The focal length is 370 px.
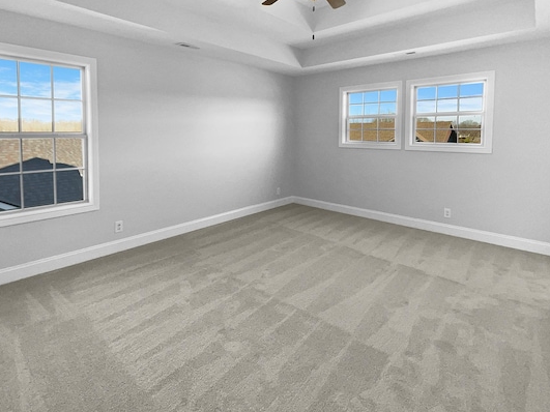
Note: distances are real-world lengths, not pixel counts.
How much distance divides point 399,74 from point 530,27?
186 cm

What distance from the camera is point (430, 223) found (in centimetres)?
546

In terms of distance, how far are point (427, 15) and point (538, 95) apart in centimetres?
161

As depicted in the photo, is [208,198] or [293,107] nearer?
[208,198]

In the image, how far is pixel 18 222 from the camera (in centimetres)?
355

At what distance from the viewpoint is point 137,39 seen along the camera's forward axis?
436 centimetres

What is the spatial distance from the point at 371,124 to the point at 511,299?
368 centimetres

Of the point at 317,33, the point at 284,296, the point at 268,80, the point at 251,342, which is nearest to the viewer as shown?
the point at 251,342

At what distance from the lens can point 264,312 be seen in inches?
117

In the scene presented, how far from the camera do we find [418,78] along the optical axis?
5363mm

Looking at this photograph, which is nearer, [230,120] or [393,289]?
[393,289]

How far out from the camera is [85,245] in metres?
4.14

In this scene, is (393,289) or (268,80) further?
(268,80)

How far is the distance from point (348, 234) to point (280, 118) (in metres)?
2.69

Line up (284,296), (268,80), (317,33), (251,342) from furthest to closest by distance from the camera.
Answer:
(268,80)
(317,33)
(284,296)
(251,342)

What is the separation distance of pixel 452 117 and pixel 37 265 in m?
5.41

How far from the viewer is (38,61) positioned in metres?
3.65

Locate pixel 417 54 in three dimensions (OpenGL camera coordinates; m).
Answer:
(1.93, 2.04, -5.07)

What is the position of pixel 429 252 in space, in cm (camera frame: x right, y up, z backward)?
(189, -57, -451)

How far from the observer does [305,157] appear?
702cm

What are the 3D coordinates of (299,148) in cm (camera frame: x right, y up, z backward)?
(48, 109, -710)

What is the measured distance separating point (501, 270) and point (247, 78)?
448 cm

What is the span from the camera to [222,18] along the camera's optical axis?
4514 millimetres
